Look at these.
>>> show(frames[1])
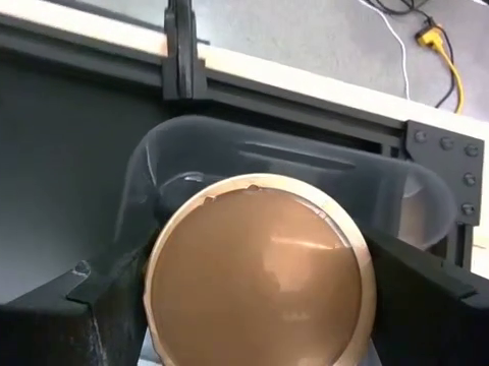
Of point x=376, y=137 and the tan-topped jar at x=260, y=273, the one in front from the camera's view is the tan-topped jar at x=260, y=273.
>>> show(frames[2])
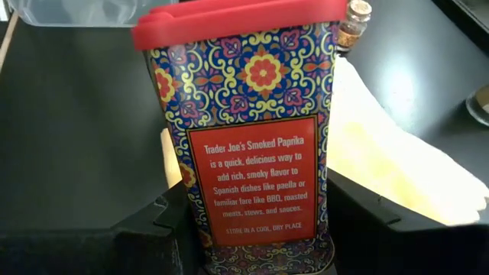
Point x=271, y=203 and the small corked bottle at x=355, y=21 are 34.1 centimeters apart.
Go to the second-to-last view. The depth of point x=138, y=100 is 20.2 centimeters.
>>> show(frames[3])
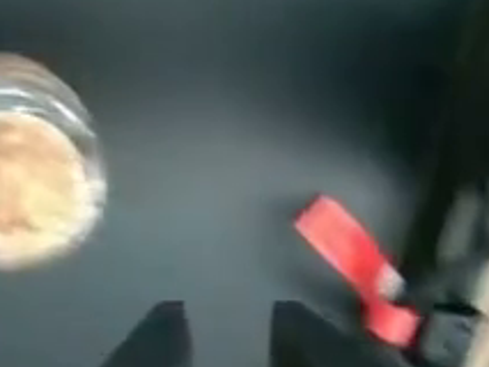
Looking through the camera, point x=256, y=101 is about 21.1 centimeters away.
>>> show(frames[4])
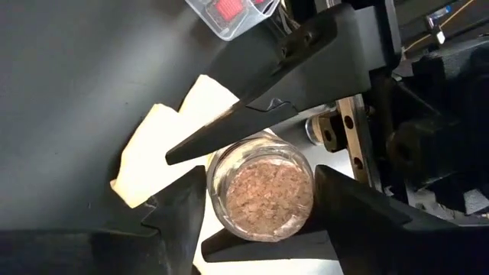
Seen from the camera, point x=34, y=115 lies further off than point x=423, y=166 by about 11.3 centimeters.
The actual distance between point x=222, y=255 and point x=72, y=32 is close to 25.3 centimeters.
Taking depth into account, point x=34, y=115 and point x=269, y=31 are 39.2 centimeters apart.
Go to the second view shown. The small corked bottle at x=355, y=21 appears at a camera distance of 32.9 centimeters.
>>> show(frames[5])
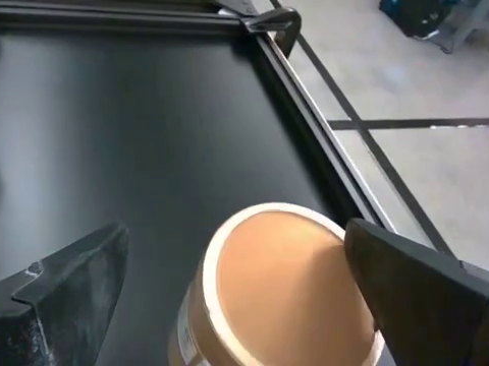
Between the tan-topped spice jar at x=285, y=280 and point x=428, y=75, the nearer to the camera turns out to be the tan-topped spice jar at x=285, y=280.
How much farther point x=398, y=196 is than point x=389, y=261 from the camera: 146.9 centimeters.
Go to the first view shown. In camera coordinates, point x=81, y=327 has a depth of 5.9 centimeters.
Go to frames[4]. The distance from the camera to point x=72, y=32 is 23.5 centimeters.
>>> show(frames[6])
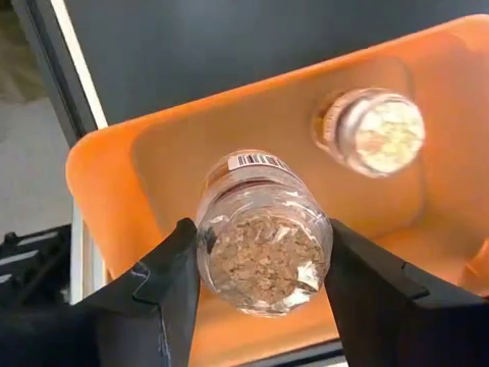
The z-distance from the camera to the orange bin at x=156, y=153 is 19.5 centimeters.
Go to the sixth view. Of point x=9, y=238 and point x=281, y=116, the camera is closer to point x=281, y=116.
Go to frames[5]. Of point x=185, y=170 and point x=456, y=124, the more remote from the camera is point x=456, y=124.
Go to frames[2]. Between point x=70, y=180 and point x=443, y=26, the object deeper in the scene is point x=443, y=26.
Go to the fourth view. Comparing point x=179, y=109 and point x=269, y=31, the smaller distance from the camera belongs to point x=179, y=109.
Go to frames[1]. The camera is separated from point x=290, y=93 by 21.2 centimeters.
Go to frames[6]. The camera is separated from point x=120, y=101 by 18.9 centimeters.
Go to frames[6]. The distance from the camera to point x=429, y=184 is 20.6 centimeters.
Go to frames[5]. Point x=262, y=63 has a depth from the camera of 36.1 centimeters.
